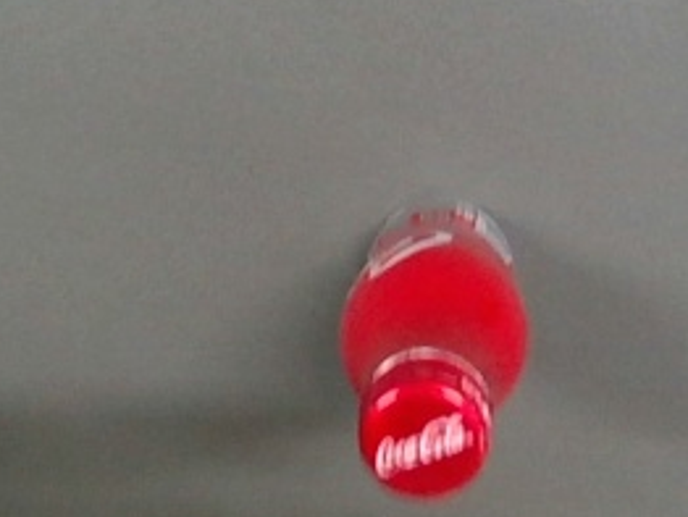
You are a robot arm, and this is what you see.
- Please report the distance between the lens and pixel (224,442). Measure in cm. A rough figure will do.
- Its depth is about 40 centimeters.
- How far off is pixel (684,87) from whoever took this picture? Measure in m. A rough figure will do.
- Around 0.36 meters.
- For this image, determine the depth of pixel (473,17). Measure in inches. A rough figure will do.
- Estimated at 14 inches.
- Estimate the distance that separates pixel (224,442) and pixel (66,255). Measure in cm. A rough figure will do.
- Estimated: 9 centimeters.
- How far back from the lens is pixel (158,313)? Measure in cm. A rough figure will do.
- 39 centimeters or so.
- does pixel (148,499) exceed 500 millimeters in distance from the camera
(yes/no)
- No
